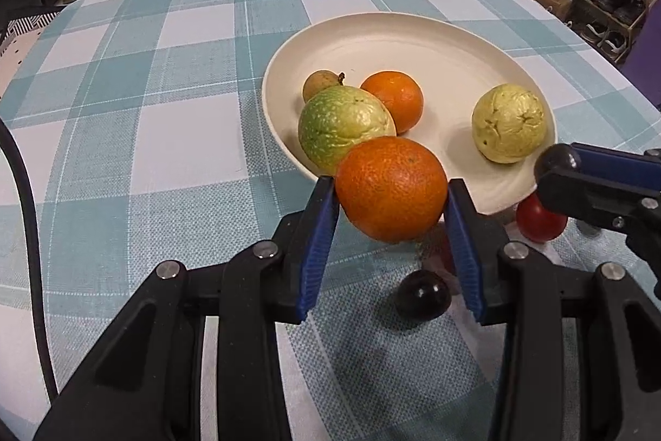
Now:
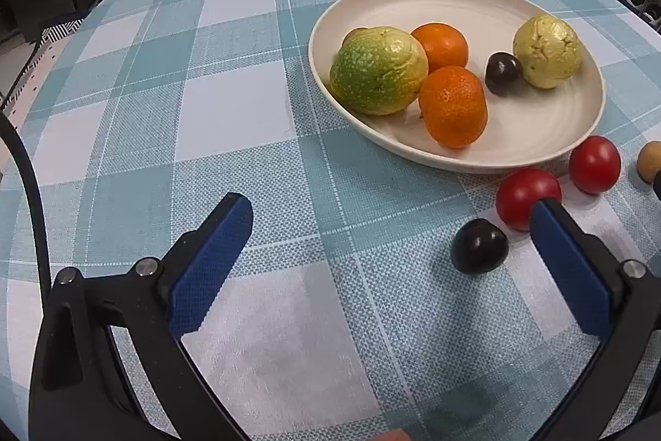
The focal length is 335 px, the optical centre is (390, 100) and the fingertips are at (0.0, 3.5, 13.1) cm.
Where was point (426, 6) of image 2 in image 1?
[385, 42]
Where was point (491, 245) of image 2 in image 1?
[434, 296]
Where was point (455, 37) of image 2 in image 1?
[412, 88]
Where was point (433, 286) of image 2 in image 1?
[379, 330]
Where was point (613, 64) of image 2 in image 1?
[568, 106]
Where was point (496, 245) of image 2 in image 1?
[439, 296]
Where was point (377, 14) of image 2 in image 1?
[335, 48]
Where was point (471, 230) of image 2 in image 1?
[415, 281]
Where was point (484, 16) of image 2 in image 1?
[442, 56]
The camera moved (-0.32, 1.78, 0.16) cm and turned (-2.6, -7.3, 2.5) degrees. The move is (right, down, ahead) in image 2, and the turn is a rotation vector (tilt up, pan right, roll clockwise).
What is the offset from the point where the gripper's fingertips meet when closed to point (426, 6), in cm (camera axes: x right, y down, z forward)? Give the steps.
In image 1: (385, 42)
Lens distortion: too large to triangulate
Depth ~ 28.0 cm
Right of the camera ~ 3.0 cm
Down from the camera ~ -8.1 cm
From the fingertips = (right, down, depth) - fingertips = (3.0, -8.1, 28.0) - (0.0, 3.5, 13.1) = (3.0, -11.6, 14.9) cm
Is that point where the fingertips would close? no
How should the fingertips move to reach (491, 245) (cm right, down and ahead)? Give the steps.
In image 1: (434, 296)
Lens distortion: too large to triangulate
Depth ~ 11.9 cm
Right of the camera ~ 4.0 cm
Down from the camera ~ 5.7 cm
From the fingertips = (right, down, depth) - fingertips = (4.0, 5.7, 11.9) - (0.0, 3.5, 13.1) = (4.0, 2.2, -1.2) cm
Is that point where the fingertips would close? no
